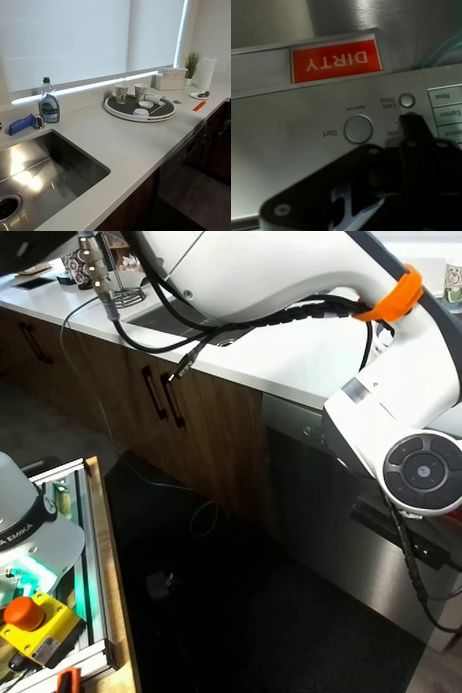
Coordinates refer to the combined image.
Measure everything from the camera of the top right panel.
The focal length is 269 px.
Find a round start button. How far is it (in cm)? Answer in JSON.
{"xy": [358, 129], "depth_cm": 20.3}
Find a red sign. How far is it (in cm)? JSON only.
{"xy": [336, 61], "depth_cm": 23.6}
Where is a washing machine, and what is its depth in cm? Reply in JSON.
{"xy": [253, 12], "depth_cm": 27.0}
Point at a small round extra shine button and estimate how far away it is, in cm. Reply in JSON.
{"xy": [407, 101], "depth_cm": 21.1}
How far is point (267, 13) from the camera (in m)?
0.27
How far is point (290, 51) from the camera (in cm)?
24.0
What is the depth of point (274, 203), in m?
0.09
